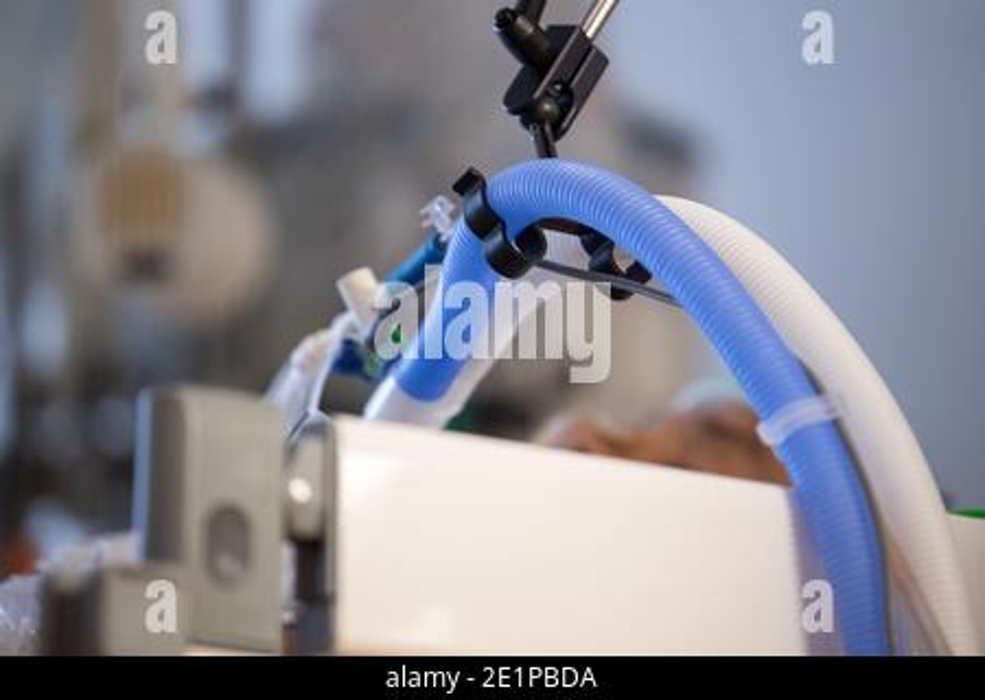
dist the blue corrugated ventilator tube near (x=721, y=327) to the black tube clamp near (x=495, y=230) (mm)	217
